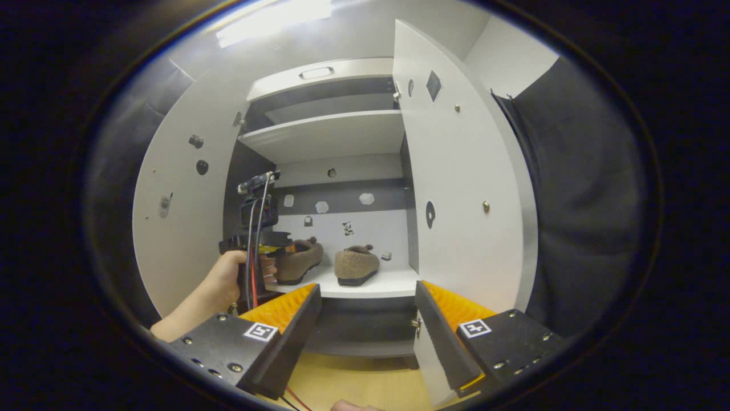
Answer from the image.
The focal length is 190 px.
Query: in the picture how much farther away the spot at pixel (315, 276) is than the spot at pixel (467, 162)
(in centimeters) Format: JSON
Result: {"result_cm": 33}
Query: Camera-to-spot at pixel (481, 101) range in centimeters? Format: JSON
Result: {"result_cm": 9}
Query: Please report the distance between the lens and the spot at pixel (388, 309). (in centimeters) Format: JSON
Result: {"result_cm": 53}
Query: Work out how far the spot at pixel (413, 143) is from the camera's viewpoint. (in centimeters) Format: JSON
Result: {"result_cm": 31}
